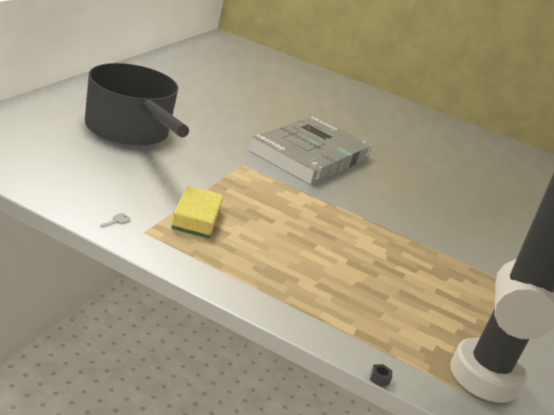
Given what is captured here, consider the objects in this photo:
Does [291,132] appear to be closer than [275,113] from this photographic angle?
Yes

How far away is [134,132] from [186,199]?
0.24m

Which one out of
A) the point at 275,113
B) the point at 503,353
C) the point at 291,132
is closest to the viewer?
the point at 503,353

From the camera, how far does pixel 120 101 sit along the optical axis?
51.26 inches

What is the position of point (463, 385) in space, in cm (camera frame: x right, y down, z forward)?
(24.5, 23.5, 97.6)

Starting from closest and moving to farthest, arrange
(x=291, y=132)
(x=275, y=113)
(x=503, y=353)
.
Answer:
(x=503, y=353) < (x=291, y=132) < (x=275, y=113)

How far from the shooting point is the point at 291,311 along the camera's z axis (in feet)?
3.38

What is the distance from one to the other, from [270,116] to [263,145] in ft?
0.72

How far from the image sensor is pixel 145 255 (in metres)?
1.06

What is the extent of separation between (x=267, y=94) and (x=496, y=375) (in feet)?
3.19

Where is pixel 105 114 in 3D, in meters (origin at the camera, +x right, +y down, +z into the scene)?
(-0.313, -0.170, 1.322)

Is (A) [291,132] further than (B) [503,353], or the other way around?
(A) [291,132]

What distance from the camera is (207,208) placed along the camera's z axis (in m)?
1.16

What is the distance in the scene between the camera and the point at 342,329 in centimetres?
102.4

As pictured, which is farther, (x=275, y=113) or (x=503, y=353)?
(x=275, y=113)

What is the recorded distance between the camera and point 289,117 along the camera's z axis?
5.419ft

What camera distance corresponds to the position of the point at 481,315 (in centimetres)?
114.2

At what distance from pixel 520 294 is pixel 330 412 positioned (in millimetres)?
1121

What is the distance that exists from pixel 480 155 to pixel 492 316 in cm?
83.7

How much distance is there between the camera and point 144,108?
1.30 meters

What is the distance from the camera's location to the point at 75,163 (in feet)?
4.07

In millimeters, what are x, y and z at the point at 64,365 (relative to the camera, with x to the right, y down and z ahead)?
(-537, 400, 1824)

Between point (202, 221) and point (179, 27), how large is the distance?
3.057ft
